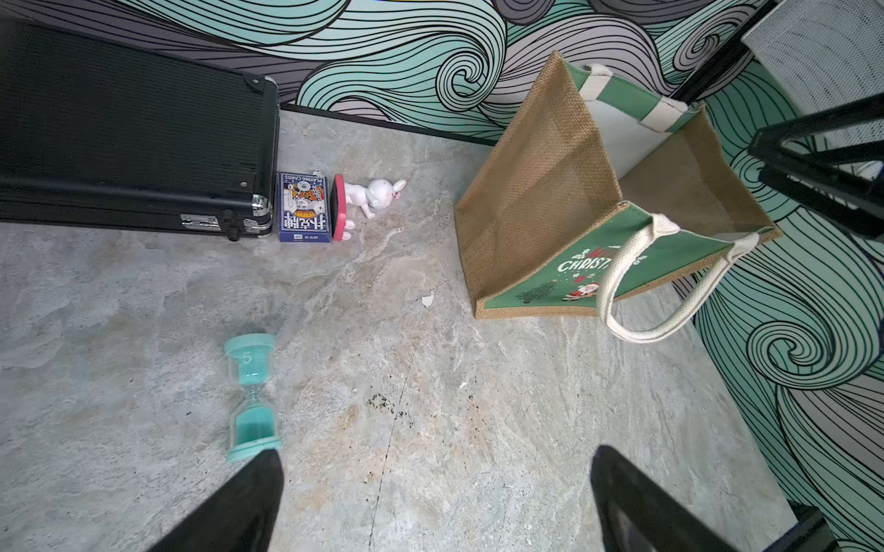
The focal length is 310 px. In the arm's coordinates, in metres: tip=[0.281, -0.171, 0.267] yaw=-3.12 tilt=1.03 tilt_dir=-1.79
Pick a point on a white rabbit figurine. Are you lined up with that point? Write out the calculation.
White rabbit figurine: pixel (375, 196)
Spot straight below the gripper: (342, 465)
Error right in the picture ≈ -0.003 m
Error up in the picture ≈ 0.299 m
Picture right, in the arm's axes = (cos(yaw), sin(yaw)) = (cos(-3.12), sin(-3.12)) = (-1.000, -0.022)
Picture up, in the arm's axes = (-sin(yaw), cos(yaw)) = (0.022, -1.000)
Move = error right * picture right + error up * picture up = -0.003 * (-1.000, -0.022) + 0.299 * (0.022, -1.000) = (0.010, -0.299) m
New position = tip + move = (0.281, -0.171) + (0.010, -0.299) = (0.291, -0.470) m
Length of the move = sqrt(0.010^2 + (-0.299)^2) = 0.299 m
Lined up (within 0.02 m)? 0.299 >= 0.02, so no
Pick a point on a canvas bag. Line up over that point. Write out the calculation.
Canvas bag: pixel (569, 238)
Spot straight below the gripper: (342, 465)
Error right in the picture ≈ 0.167 m
Error up in the picture ≈ 0.176 m
Picture right, in the arm's axes = (cos(yaw), sin(yaw)) = (cos(-3.12), sin(-3.12)) = (-1.000, -0.022)
Picture up, in the arm's axes = (-sin(yaw), cos(yaw)) = (0.022, -1.000)
Move = error right * picture right + error up * picture up = 0.167 * (-1.000, -0.022) + 0.176 * (0.022, -1.000) = (-0.163, -0.180) m
New position = tip + move = (0.281, -0.171) + (-0.163, -0.180) = (0.118, -0.351) m
Length of the move = sqrt((-0.163)^2 + (-0.180)^2) = 0.243 m
Lined up before the move (within 0.02 m)? 0.243 >= 0.02, so no
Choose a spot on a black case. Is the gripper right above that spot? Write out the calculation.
Black case: pixel (139, 135)
Spot straight below the gripper: (342, 465)
Error right in the picture ≈ -0.244 m
Error up in the picture ≈ 0.273 m
Picture right, in the arm's axes = (cos(yaw), sin(yaw)) = (cos(-3.12), sin(-3.12)) = (-1.000, -0.022)
Picture up, in the arm's axes = (-sin(yaw), cos(yaw)) = (0.022, -1.000)
Move = error right * picture right + error up * picture up = -0.244 * (-1.000, -0.022) + 0.273 * (0.022, -1.000) = (0.250, -0.268) m
New position = tip + move = (0.281, -0.171) + (0.250, -0.268) = (0.531, -0.439) m
Length of the move = sqrt(0.250^2 + (-0.268)^2) = 0.367 m
Lined up (within 0.02 m)? 0.367 >= 0.02, so no
